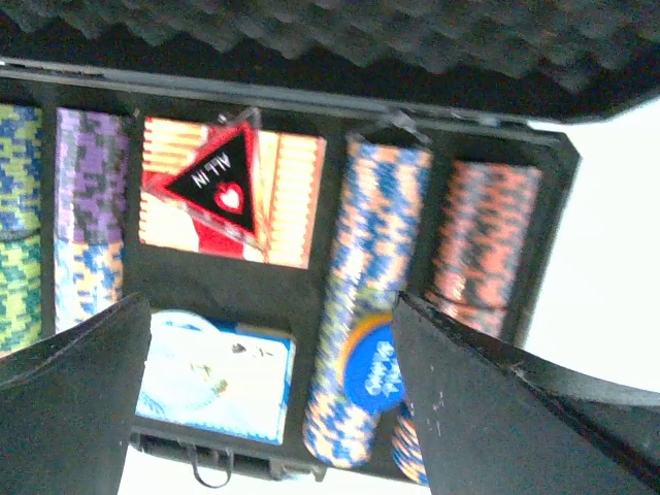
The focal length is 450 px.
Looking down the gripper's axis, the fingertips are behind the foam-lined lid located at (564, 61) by 9.0 cm.
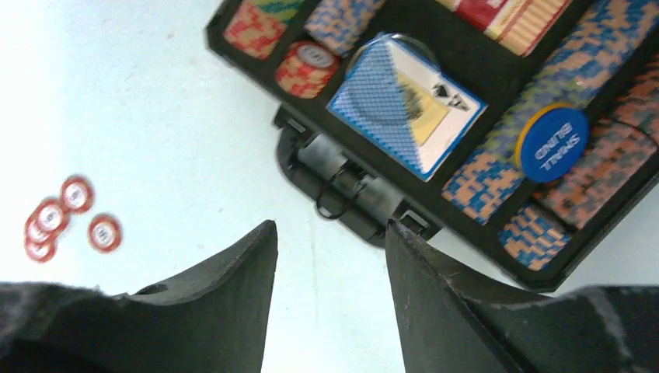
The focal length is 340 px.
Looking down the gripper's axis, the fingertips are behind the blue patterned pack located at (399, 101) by 11.1 cm.
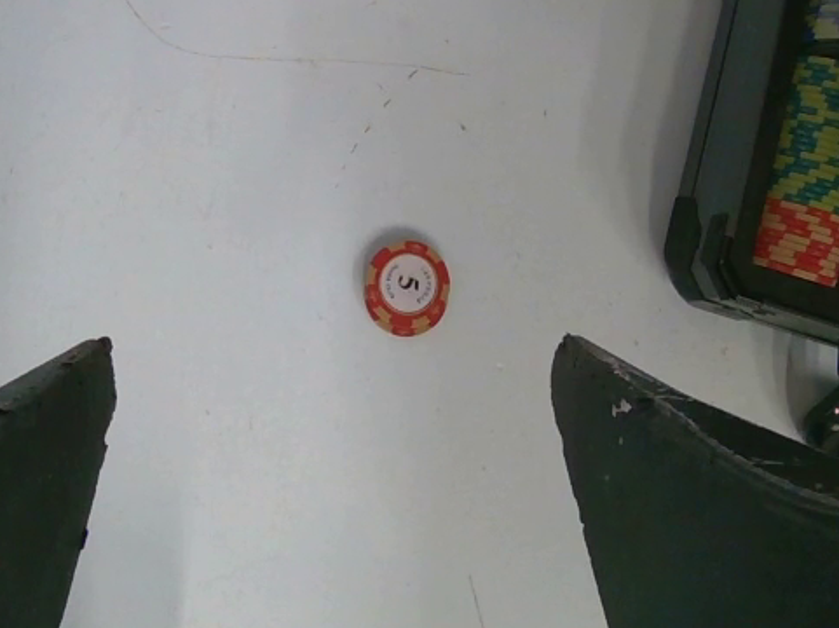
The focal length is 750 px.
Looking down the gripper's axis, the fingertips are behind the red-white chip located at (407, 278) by 13.4 cm.
